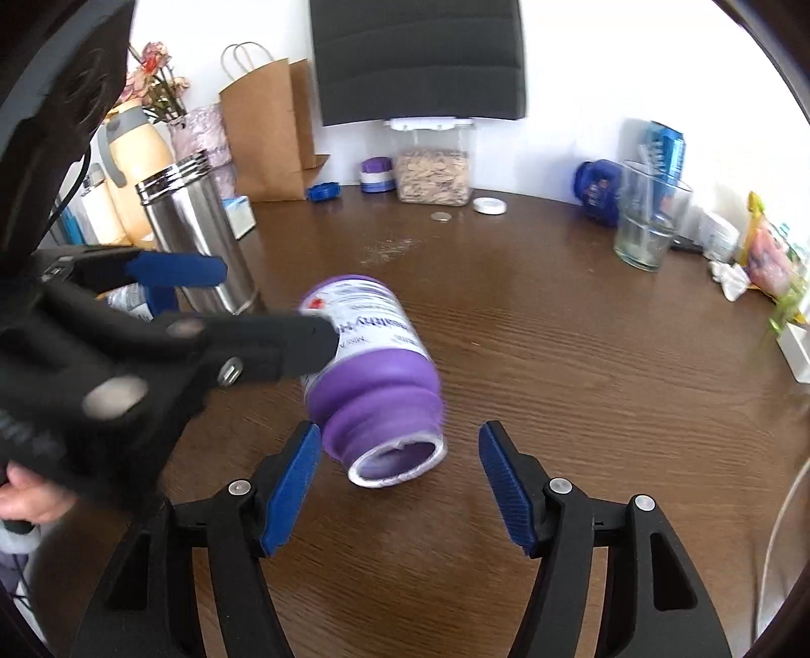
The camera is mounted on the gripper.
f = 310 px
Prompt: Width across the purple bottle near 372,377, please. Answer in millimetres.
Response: 57

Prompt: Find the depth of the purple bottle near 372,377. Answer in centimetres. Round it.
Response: 12

